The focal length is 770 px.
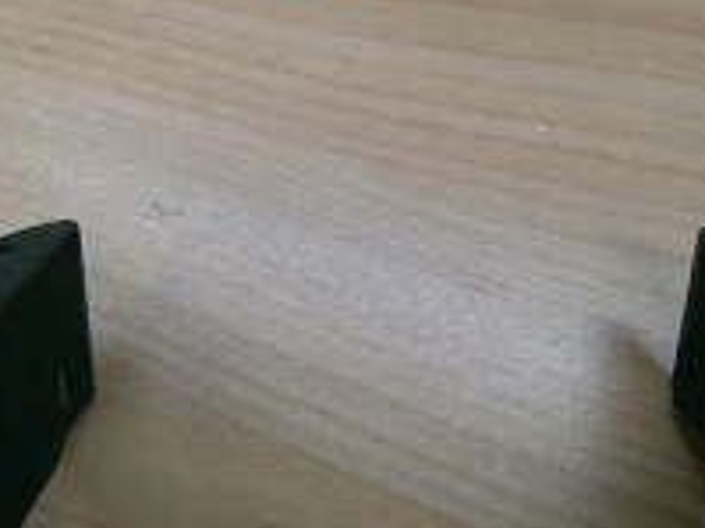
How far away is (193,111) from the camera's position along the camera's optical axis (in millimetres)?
124

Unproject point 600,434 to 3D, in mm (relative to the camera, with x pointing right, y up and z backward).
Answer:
(33, -22, -105)

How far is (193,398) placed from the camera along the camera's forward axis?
0.342 ft

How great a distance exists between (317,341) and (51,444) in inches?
1.57

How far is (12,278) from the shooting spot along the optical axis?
0.236 ft

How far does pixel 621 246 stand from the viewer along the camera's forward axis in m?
0.117

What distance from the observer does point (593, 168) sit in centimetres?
12.3

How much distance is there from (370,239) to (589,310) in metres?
0.033

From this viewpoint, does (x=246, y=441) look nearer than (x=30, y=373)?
No

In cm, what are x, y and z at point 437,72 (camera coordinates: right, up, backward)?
(1.4, 3.2, -12.9)

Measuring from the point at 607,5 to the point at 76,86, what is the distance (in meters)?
0.094

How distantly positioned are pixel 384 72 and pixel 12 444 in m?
0.085

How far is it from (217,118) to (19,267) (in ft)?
0.184

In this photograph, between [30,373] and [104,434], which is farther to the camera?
[104,434]

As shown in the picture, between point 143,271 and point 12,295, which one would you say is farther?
point 143,271

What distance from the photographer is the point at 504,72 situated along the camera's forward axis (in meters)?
0.130

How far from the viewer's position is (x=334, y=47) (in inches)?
5.15

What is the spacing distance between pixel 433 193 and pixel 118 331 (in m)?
0.051

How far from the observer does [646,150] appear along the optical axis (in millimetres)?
125

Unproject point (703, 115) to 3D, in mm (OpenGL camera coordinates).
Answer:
(58, 25, -128)

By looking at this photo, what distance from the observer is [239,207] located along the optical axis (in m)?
0.117
